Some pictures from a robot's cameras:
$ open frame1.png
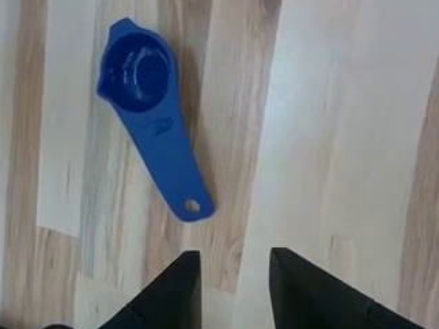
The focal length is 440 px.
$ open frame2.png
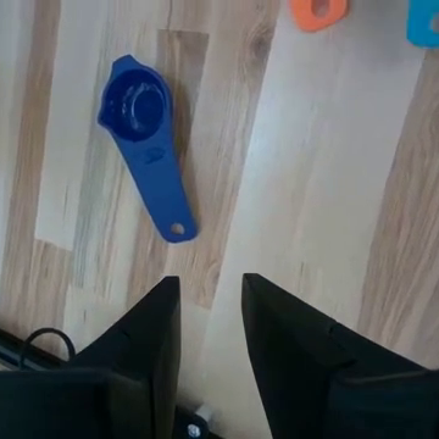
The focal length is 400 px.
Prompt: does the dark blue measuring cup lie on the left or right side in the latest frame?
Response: Left.

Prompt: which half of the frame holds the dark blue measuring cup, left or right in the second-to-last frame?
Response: Left.

